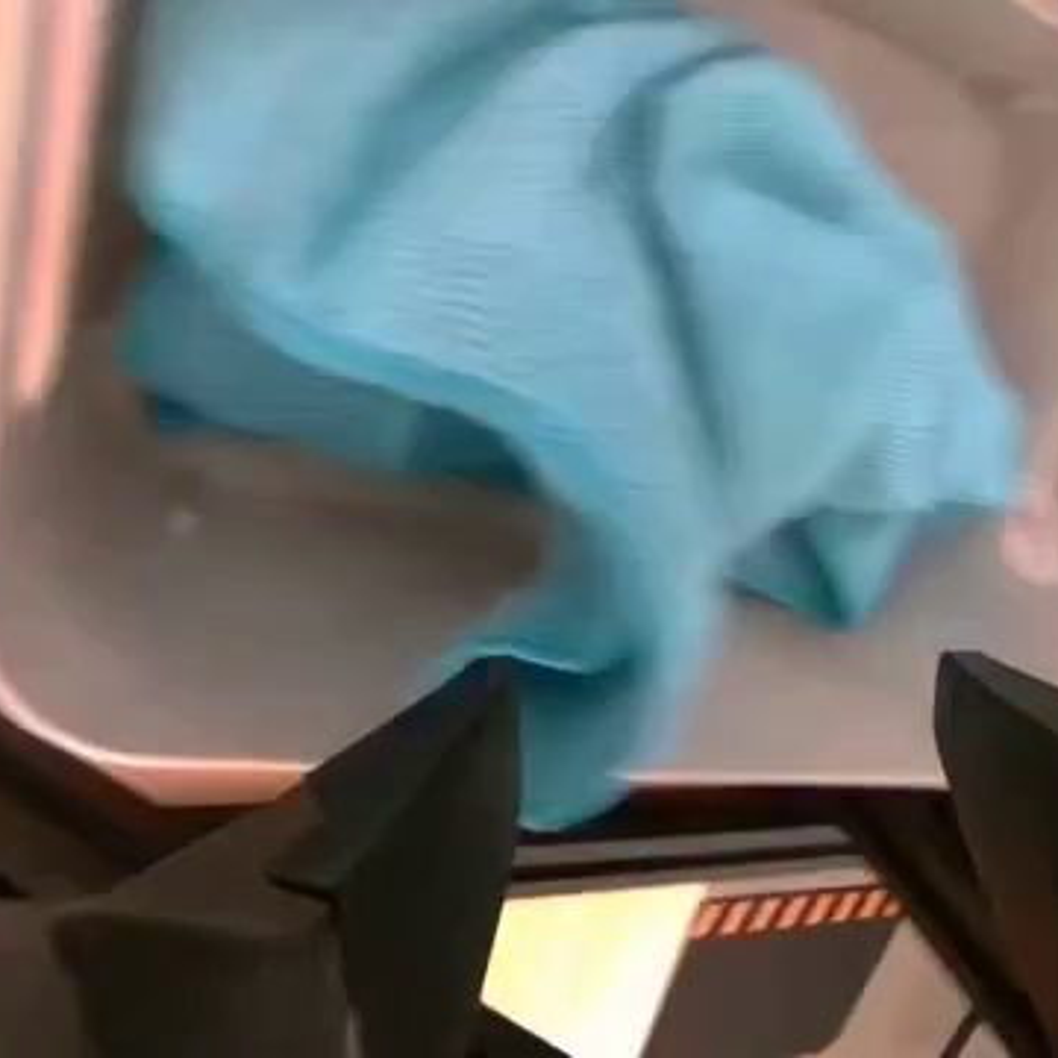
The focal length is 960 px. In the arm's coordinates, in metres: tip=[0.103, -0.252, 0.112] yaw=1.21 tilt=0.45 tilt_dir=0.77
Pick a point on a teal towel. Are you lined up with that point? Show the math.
Teal towel: pixel (574, 324)
Where the gripper would land: (608, 554)
Error right in the image: about 0.001 m
Error up in the image: about 0.029 m
Image right, in the arm's axes = (cos(yaw), sin(yaw)) = (cos(1.21), sin(1.21)) = (0.353, 0.936)
Image up, in the arm's axes = (-sin(yaw), cos(yaw)) = (-0.936, 0.353)
Move = error right * image right + error up * image up = 0.001 * (0.353, 0.936) + 0.029 * (-0.936, 0.353) = (-0.027, 0.011) m
Target = tip + move = (0.103, -0.252) + (-0.027, 0.011) = (0.076, -0.241) m
Distance to move = sqrt((-0.027)^2 + 0.011^2) = 0.029 m
Lined up (within 0.02 m)? 0.029 >= 0.02, so no
